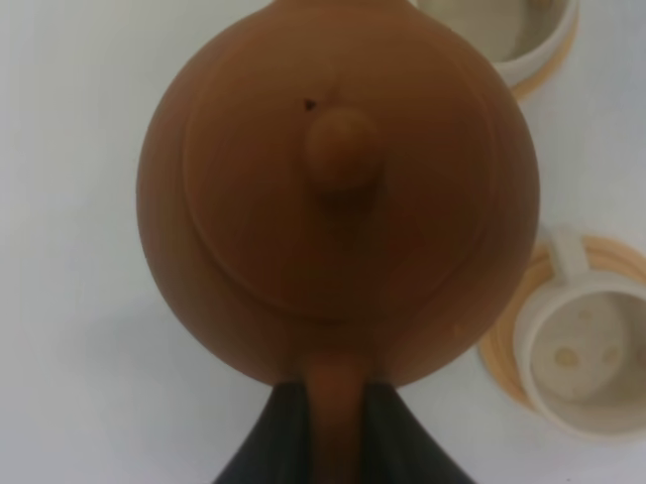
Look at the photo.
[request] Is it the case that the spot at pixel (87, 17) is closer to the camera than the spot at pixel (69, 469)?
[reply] Yes
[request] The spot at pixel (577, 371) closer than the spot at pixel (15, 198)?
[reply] Yes
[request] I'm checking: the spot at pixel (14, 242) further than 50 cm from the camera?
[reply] No
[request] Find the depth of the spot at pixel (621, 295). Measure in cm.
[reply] 21.5 cm
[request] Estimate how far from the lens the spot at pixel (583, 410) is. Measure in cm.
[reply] 22.3 cm
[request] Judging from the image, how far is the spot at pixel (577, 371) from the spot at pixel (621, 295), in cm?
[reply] 3.2 cm
